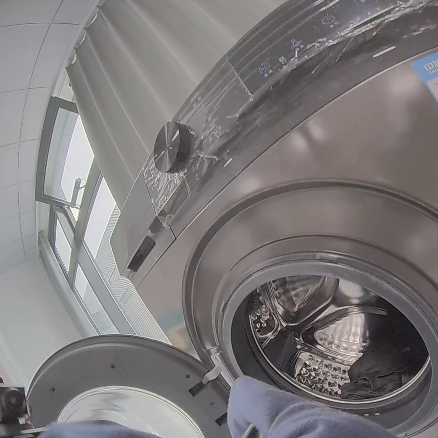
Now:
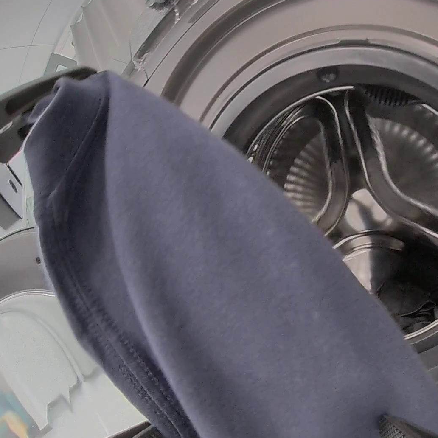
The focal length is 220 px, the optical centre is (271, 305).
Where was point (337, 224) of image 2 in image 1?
[331, 295]
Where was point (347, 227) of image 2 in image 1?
[342, 296]
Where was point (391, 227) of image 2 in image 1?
[375, 297]
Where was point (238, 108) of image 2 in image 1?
[252, 286]
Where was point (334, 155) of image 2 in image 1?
hidden
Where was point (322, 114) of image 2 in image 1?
hidden
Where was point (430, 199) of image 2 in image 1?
hidden
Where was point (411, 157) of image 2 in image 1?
hidden
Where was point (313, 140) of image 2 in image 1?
hidden
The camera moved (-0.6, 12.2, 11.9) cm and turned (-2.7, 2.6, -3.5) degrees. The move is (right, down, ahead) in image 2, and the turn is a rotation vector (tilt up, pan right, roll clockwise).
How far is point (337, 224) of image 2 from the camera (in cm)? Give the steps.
In image 1: (331, 295)
Lens distortion: too large to triangulate
Depth: about 42.3 cm
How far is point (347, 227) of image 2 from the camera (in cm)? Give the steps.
In image 1: (342, 296)
Lens distortion: too large to triangulate
Depth: about 41.8 cm
